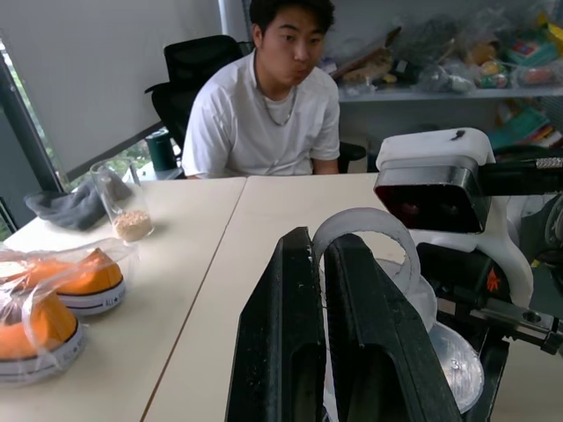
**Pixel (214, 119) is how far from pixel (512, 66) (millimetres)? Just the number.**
1241

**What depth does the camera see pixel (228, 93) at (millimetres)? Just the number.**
894

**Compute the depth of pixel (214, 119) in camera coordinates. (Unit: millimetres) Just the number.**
920

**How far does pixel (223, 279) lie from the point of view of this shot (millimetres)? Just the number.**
457

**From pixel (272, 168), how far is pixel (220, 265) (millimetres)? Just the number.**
557

